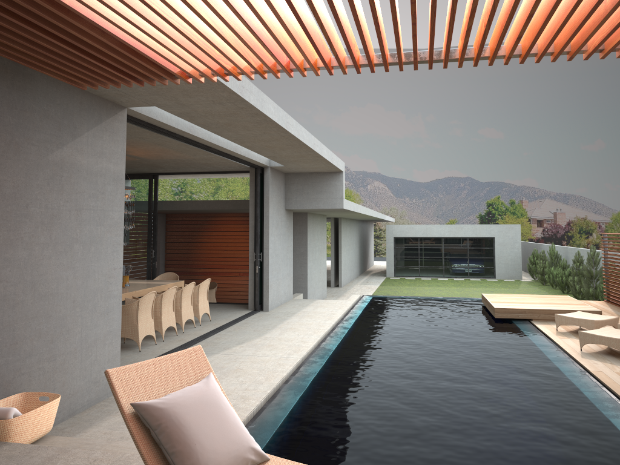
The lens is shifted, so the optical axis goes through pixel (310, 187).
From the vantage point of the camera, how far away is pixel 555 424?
5.06 m

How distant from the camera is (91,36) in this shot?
355 centimetres

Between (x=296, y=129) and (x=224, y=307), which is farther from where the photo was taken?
(x=224, y=307)

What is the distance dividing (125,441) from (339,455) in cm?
186

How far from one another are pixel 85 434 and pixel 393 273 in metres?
24.5

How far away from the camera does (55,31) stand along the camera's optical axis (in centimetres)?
337

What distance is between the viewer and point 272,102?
701 cm

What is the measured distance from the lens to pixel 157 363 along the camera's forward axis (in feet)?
9.74

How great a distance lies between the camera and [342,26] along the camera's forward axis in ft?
10.8

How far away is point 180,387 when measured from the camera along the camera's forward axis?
2.97 m

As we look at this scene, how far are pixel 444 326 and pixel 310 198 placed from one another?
4781 millimetres

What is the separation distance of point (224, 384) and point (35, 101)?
148 inches

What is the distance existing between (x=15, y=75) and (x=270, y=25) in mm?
2599

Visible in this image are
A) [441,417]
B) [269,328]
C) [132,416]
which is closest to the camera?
[132,416]

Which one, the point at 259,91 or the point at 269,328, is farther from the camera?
the point at 269,328

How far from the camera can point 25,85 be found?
471cm

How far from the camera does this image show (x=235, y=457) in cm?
269

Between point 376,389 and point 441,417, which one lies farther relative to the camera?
point 376,389

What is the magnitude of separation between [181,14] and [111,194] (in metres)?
3.39

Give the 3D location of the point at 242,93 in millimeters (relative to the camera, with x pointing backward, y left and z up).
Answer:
(-5838, 737, 1026)

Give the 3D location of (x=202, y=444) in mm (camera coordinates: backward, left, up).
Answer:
(-2610, 524, -1254)

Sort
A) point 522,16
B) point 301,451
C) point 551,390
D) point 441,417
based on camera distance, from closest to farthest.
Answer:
1. point 522,16
2. point 301,451
3. point 441,417
4. point 551,390

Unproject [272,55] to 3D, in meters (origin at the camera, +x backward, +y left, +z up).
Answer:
(-3.83, 0.27, 0.95)
